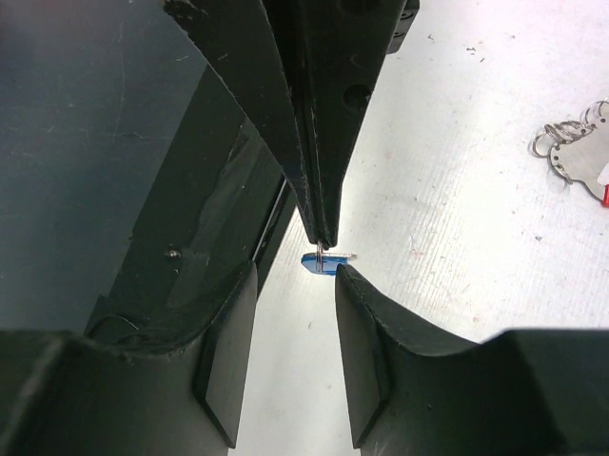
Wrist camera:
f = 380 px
[request] Say the depth of point (240, 440). A rough figure will do.
[reply] 35 centimetres
[request] Estimate the camera's range to point (597, 166). A rough figure will do.
[reply] 34 centimetres
[request] point (286, 406) or point (247, 150) nearer to camera
[reply] Point (286, 406)
[request] I want to know how far point (597, 166) is from point (259, 239). A rough figure will do.
[reply] 32 centimetres
